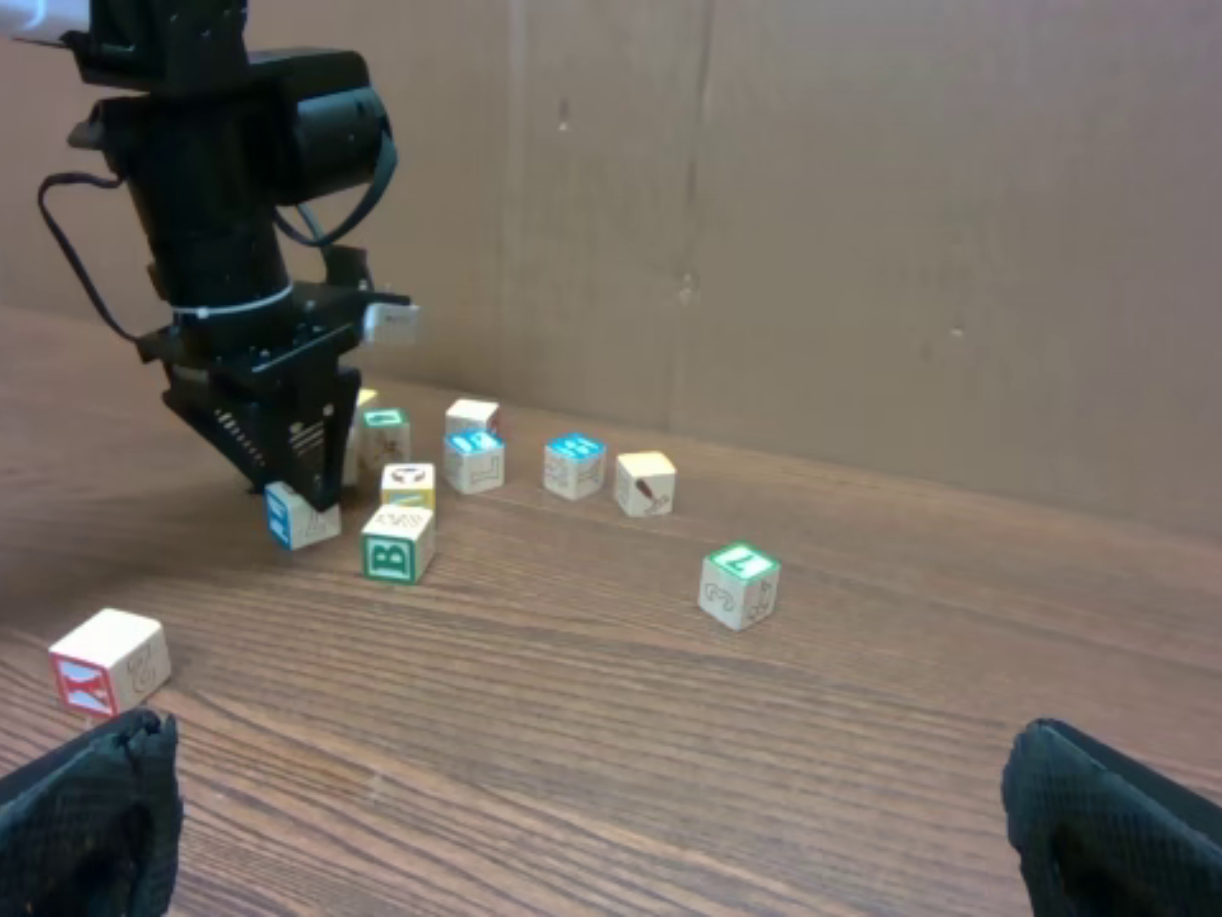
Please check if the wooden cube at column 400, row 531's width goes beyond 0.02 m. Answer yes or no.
Yes.
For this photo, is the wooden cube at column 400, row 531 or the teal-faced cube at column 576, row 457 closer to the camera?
The wooden cube.
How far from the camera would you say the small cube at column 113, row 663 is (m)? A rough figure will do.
Around 0.33 m.
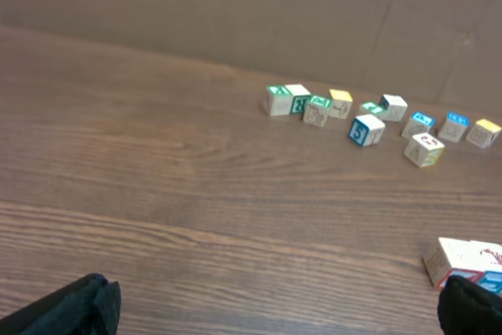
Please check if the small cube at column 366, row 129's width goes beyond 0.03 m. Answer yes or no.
Yes.
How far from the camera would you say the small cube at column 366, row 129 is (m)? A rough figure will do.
Around 0.41 m.
